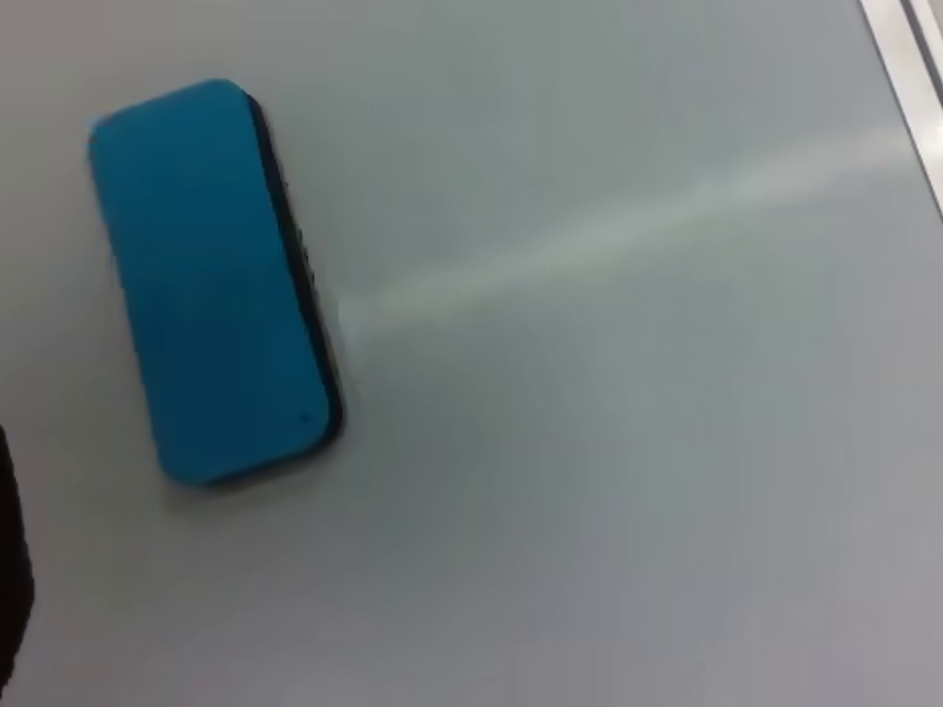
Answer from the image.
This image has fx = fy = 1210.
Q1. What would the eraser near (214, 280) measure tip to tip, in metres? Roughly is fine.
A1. 0.12

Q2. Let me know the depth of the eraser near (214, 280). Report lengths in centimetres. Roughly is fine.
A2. 37

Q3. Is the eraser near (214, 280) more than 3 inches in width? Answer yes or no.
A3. No.

